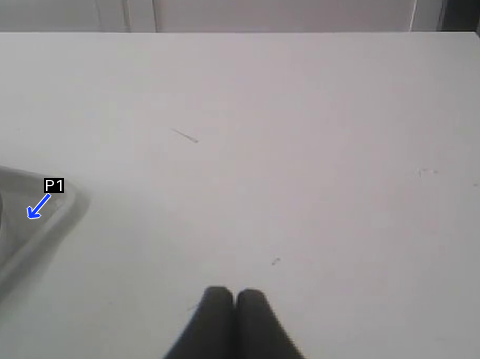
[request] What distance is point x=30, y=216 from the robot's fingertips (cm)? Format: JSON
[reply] {"estimate_cm": 31.3}
